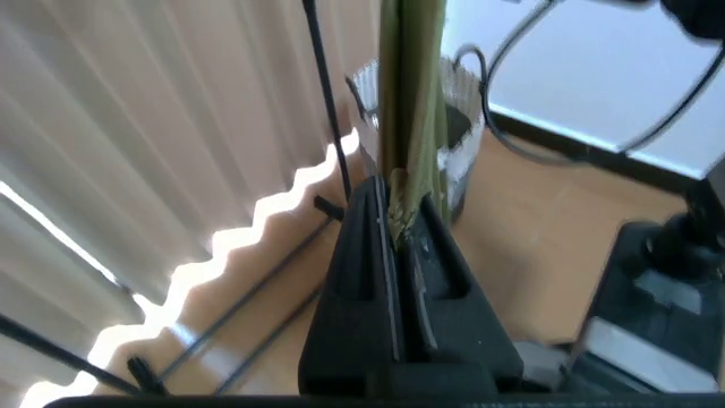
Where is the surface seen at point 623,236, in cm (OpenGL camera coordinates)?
(41.2, -5.2, -57.2)

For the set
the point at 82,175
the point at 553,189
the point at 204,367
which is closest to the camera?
the point at 82,175

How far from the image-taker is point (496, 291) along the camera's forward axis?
107.4 centimetres

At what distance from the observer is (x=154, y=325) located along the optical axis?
1.104m

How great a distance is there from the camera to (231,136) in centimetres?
109.1

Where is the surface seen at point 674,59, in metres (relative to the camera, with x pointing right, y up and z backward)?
(0.901, 0.410, -1.053)

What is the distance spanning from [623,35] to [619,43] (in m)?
0.024

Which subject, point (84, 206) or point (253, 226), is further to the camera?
point (253, 226)

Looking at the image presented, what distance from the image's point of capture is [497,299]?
1.058m

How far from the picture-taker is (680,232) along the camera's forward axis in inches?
19.17

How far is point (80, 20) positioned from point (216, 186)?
1.676 ft

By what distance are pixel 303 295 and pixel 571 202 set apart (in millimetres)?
942

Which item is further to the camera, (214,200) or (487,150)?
(487,150)

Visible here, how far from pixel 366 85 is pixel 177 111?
0.528 m

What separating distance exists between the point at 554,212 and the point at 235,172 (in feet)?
3.436

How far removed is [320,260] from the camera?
1201 millimetres

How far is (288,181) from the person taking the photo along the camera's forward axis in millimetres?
1342

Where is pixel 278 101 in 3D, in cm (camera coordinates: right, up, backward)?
(-25.5, 31.9, -116.2)

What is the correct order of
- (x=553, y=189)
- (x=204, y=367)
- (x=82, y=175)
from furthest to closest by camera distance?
(x=553, y=189), (x=204, y=367), (x=82, y=175)

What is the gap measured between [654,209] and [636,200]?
0.057 meters

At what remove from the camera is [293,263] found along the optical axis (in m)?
1.203

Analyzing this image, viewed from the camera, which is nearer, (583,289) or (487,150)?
(583,289)

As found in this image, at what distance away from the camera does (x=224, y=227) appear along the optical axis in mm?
1216
